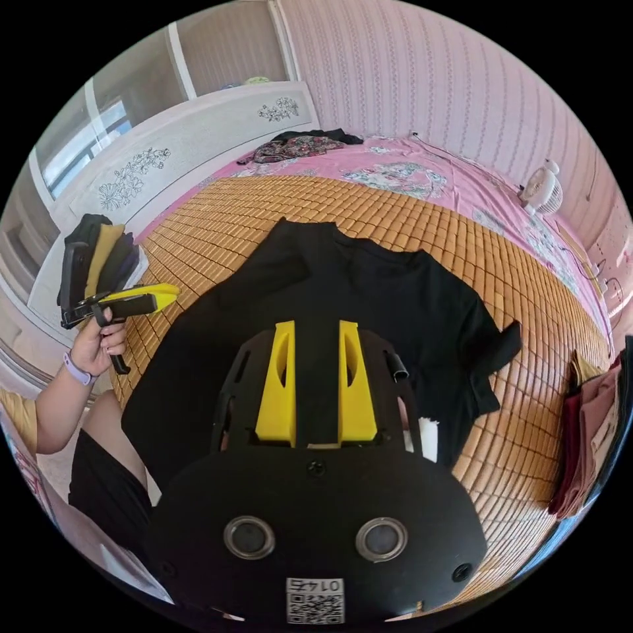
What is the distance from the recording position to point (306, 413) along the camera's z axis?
0.204 meters

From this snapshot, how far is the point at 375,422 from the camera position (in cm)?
6.1

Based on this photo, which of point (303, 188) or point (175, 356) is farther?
point (303, 188)

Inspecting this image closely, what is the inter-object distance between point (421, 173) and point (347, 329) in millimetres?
772

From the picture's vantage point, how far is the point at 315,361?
0.233 meters

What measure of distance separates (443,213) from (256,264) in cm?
46.0

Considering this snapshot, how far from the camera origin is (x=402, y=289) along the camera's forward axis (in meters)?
0.266

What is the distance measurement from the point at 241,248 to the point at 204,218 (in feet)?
0.983

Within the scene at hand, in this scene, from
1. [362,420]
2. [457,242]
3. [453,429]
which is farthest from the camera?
[457,242]

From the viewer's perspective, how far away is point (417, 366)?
8.46 inches

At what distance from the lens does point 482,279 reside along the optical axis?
259 millimetres

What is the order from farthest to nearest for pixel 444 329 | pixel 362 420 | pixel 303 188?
pixel 303 188 → pixel 444 329 → pixel 362 420

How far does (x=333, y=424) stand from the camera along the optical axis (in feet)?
0.639

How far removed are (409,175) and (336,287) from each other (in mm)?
596

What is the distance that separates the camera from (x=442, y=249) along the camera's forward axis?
0.984ft

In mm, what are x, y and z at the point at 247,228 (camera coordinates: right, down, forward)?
(-174, -231, 402)

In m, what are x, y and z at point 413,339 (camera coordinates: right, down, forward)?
(0.129, 0.023, 0.232)

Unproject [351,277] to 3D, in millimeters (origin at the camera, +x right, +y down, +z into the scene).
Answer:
(53, -71, 285)

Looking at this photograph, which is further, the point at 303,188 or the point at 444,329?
the point at 303,188

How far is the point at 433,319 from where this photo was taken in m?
0.238

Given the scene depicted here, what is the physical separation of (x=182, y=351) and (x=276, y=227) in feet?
0.992

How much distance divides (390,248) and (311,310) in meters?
0.195
